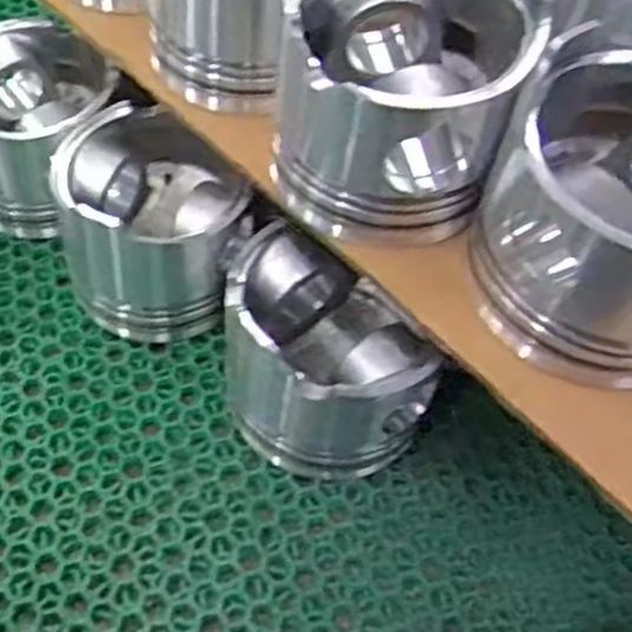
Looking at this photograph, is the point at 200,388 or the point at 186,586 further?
the point at 200,388

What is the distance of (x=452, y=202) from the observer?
1.114ft

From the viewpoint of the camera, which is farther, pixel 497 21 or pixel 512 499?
pixel 512 499

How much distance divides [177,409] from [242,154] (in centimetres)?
12.3

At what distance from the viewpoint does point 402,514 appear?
38.5 cm

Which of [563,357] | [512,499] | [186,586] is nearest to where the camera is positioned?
[563,357]

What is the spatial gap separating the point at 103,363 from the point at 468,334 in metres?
0.18

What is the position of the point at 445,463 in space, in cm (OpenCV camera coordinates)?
(5.6, 6.5, 40.1)

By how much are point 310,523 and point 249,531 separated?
1.04 inches

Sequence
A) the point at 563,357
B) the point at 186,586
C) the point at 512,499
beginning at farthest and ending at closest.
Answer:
the point at 512,499 → the point at 186,586 → the point at 563,357

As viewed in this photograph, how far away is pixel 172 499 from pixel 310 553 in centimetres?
6.2

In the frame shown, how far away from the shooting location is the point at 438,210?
345 millimetres

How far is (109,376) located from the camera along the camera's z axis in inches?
15.89

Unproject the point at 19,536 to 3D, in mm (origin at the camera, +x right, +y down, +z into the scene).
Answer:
(-125, 93, 357)

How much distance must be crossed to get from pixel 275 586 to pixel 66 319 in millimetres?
162

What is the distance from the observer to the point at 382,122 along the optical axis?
0.31 m

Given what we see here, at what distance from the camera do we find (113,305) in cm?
41.5

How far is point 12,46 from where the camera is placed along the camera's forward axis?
0.43 metres

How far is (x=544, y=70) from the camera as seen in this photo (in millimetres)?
283

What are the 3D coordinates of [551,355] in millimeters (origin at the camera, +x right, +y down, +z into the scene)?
(83, 13, 321)

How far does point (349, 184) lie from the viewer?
338mm

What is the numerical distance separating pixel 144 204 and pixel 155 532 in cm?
16.2

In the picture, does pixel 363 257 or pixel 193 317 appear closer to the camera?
pixel 363 257
